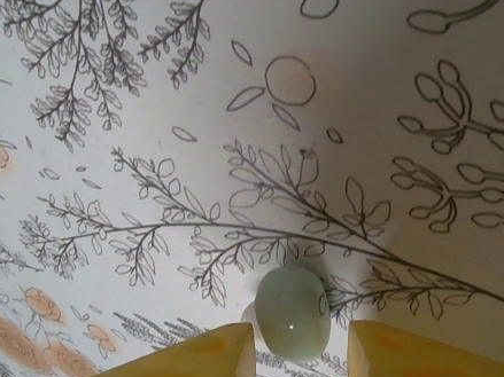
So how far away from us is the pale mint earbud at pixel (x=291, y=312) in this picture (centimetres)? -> 9.2 cm
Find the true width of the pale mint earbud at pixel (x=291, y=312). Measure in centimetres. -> 1.6 cm
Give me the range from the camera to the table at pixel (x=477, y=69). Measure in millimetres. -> 62 mm
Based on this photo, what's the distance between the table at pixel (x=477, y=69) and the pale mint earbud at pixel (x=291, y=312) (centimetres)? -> 5.8 cm
